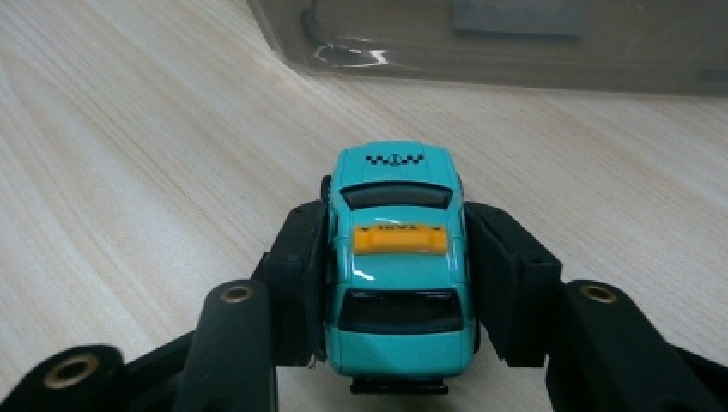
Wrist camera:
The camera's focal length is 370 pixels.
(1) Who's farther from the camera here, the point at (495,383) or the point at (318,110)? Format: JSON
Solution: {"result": "point at (318,110)"}
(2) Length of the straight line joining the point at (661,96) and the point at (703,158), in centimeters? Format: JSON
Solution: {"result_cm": 2.6}
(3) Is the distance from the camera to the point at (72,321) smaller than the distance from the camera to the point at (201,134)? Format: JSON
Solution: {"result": true}
